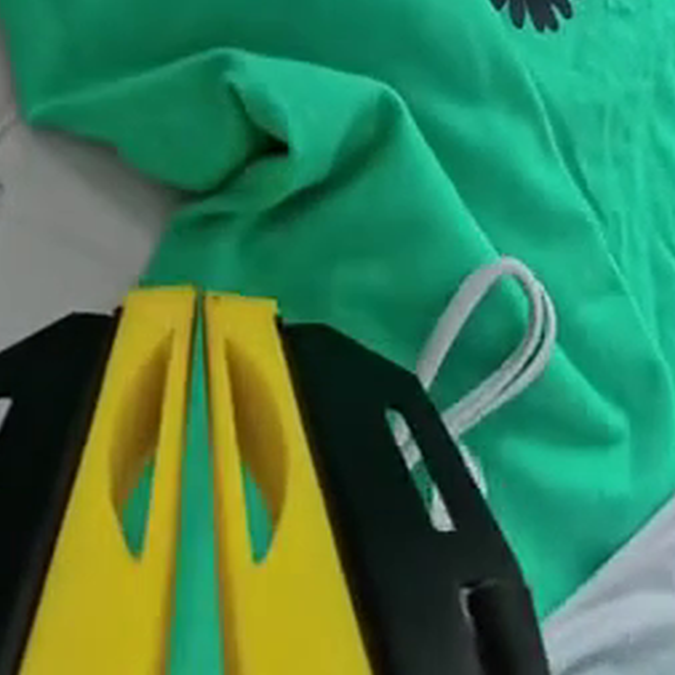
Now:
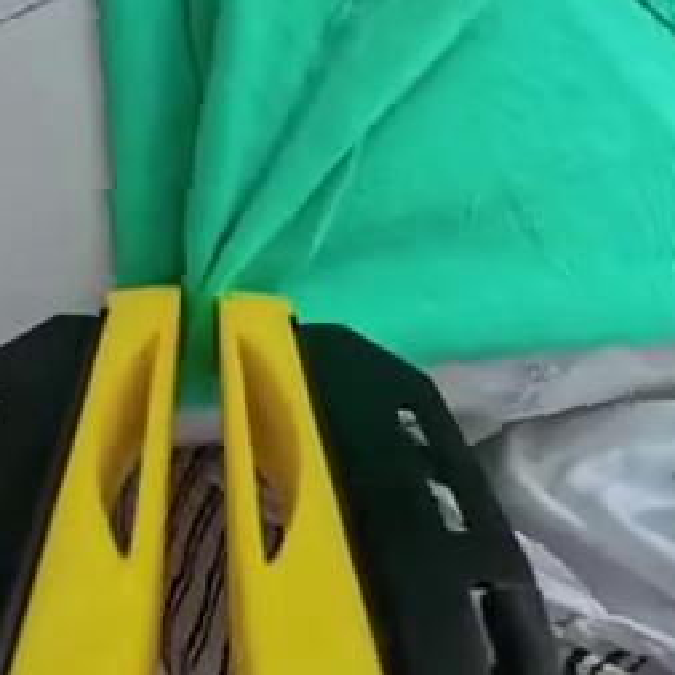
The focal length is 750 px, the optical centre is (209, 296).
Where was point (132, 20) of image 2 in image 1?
out of view
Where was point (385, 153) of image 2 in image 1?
out of view
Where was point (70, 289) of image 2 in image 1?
out of view
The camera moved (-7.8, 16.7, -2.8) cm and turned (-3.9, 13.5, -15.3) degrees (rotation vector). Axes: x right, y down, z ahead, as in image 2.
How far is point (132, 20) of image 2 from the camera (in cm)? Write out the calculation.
Match in image 1: out of view, so can't triangulate
Depth by eye: about 19.5 cm
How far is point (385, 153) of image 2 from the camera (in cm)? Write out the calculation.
Match in image 1: out of view, so can't triangulate
Depth by eye: about 23.1 cm
